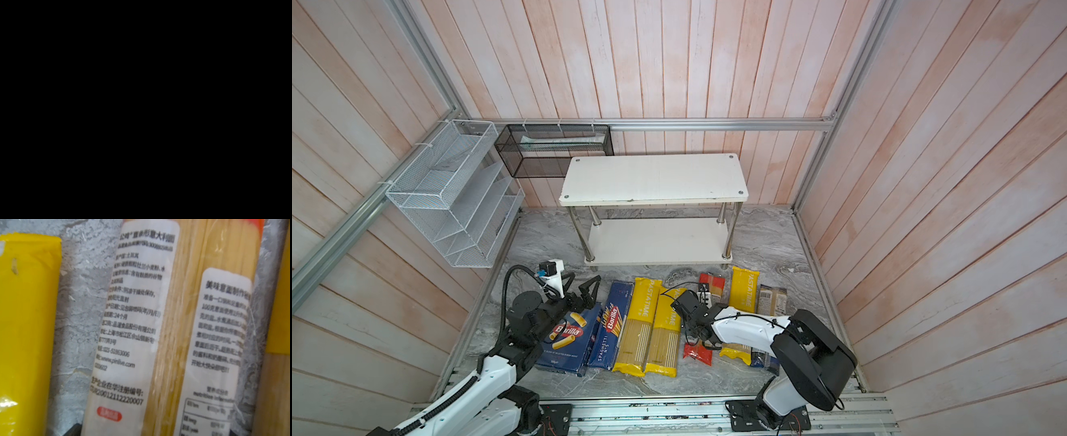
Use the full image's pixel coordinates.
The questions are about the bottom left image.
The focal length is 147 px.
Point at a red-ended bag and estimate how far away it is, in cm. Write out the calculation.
Position in the image: (185, 321)
Opposite edges: (99, 338), (240, 362)
Size in the image = sqrt((240 - 99)^2 + (362 - 338)^2) = 143 px
Physical size: about 7.6 cm
Distance from the camera = focal length * physical size / size in the image = 147 * 7.6 / 143 = 7.8 cm
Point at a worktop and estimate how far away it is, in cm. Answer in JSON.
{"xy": [75, 310], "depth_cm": 10.0}
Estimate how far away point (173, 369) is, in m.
0.078
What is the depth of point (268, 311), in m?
0.105
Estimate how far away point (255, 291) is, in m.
0.106
